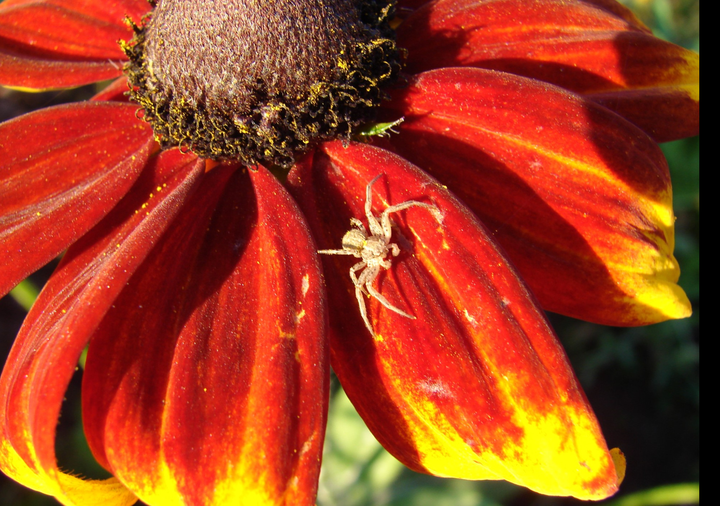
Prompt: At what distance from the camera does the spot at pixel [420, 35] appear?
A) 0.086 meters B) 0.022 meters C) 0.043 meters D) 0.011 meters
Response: A

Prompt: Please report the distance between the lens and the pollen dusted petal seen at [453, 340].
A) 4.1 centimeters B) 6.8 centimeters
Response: B

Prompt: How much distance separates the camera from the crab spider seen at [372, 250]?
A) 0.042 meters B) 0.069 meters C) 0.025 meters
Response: B

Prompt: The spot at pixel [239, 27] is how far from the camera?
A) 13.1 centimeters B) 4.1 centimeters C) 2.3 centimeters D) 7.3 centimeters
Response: D

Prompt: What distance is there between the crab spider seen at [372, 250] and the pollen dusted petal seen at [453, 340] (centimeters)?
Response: 1.0 centimeters.

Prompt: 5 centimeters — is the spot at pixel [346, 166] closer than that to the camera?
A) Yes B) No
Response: B

